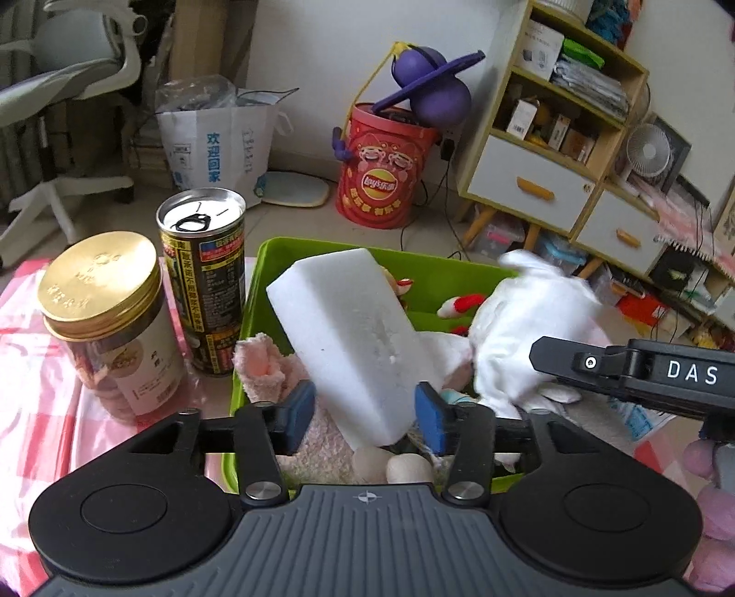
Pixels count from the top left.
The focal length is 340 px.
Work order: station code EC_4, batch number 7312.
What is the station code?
The station code is EC_4.
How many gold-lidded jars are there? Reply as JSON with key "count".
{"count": 1}
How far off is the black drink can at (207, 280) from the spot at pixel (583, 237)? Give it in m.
About 1.068 meters
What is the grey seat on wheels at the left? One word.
Chair
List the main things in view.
Jar, can, green bin, white block, red bucket, chair, bag, shelves, fan, gripper
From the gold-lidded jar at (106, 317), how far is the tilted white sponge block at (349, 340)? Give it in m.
About 0.124 meters
